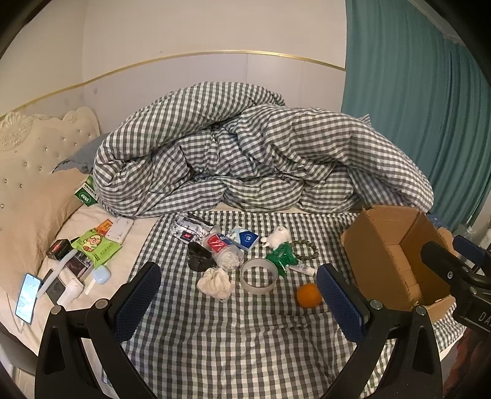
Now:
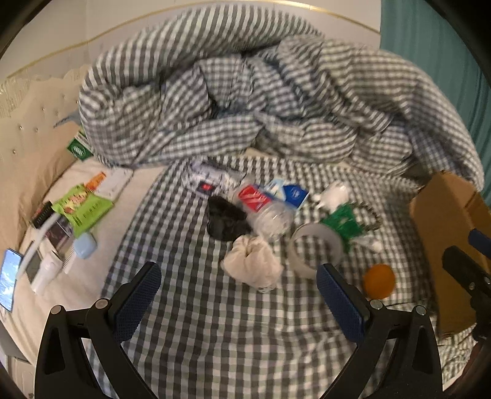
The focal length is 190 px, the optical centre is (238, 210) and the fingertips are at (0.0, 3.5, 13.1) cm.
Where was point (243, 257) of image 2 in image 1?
[209, 280]
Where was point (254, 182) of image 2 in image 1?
[220, 231]
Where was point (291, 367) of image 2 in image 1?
[241, 348]
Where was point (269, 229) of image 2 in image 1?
[227, 263]
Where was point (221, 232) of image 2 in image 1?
[197, 266]
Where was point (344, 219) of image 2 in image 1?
[281, 254]
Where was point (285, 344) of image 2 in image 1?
[237, 333]
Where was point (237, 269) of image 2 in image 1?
[206, 288]
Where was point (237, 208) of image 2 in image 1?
[206, 250]
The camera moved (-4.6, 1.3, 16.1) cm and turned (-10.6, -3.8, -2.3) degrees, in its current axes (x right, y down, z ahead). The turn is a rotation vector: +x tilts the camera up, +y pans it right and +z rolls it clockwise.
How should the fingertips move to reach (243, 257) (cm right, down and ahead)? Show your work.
Match in image 1: (209, 280)
Lens distortion: too large to triangulate
Depth ≈ 23.8 cm
Right of the camera = (x − centre x) × depth ÷ focal length = (243 − 238) × 23.8 ÷ 190 = 0.6 cm
Down from the camera = (y − centre y) × depth ÷ focal length = (257 − 210) × 23.8 ÷ 190 = 5.9 cm
From the fingertips = (right, down, depth) − fingertips = (0.6, 5.9, 23.8) − (0.0, 3.5, 13.1) = (0.6, 2.4, 10.7) cm
Would closing now pinch that exact spot? no
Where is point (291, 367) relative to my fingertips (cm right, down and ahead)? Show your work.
Match in image 1: (241, 348)
Lens distortion: too large to triangulate
Depth ≈ 16.0 cm
Right of the camera ≈ 6.3 cm
Down from the camera ≈ 18.6 cm
From the fingertips = (right, down, depth) − fingertips = (6.3, 18.6, 16.0) − (0.0, 3.5, 13.1) = (6.3, 15.1, 2.9) cm
Would closing now pinch that exact spot? no
